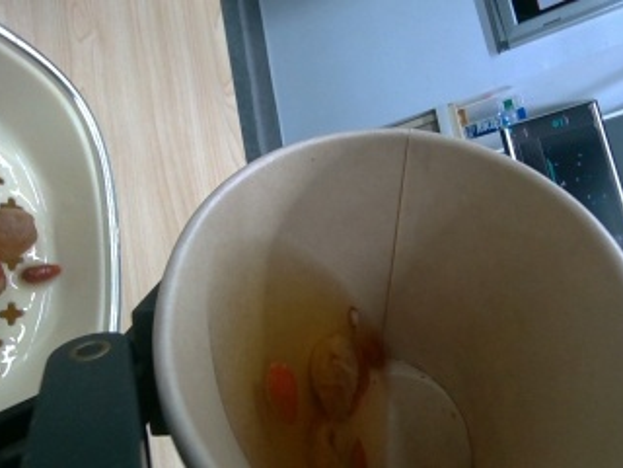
The distance from the camera to the perforated strainer at [74, 176] comes out to 6.3 inches.
Measured point to point, the spot at pixel [131, 112] and the perforated strainer at [74, 176] are 8.5 inches apart.
The camera is separated from the spot at pixel [131, 112] by 13.9 inches.
Measured from the camera, the spot at pixel [483, 238] is 3.7 inches away.
The estimated depth of the spot at pixel [604, 205] from the camera is 59.4 inches.
The depth of the spot at pixel [493, 53] is 52.1 inches.
The distance from the camera to the spot at pixel [211, 158] comes out to 16.9 inches.
The spot at pixel [207, 129] lies at roughly 17.0 inches from the camera.
